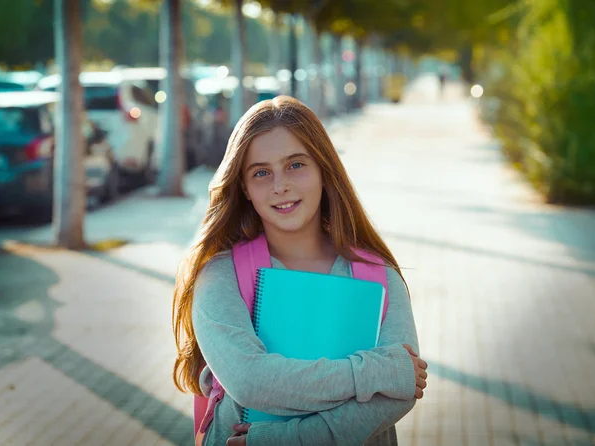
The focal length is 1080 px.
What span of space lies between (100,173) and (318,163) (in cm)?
1255

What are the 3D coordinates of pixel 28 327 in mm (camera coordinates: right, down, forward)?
(-1936, 752, 7806)

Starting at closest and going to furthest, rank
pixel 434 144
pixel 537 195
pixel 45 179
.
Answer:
1. pixel 45 179
2. pixel 537 195
3. pixel 434 144

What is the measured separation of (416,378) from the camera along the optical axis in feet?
9.05

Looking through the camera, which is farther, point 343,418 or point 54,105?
point 54,105

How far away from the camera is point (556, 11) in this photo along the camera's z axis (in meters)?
15.3

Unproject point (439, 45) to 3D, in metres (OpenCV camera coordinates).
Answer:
(10.22, -12.78, 78.06)

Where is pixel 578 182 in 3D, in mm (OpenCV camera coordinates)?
(3929, -566, 15162)

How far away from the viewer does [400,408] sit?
8.98 ft

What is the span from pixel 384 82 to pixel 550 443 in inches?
2771

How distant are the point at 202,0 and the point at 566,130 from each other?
907 cm

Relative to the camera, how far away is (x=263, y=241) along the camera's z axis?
296cm

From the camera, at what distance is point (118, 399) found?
605cm

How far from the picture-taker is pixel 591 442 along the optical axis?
5.30m

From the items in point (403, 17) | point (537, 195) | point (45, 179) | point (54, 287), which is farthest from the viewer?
point (403, 17)

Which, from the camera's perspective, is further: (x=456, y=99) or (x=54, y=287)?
(x=456, y=99)

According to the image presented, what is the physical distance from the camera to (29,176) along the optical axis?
13.1 metres

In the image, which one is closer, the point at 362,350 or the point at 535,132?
the point at 362,350

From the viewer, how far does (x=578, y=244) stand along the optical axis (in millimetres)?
11858

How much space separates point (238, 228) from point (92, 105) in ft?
45.8

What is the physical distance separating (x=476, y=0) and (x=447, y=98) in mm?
35980

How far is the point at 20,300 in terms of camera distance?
8.74 m

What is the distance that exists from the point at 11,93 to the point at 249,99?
11.0 m
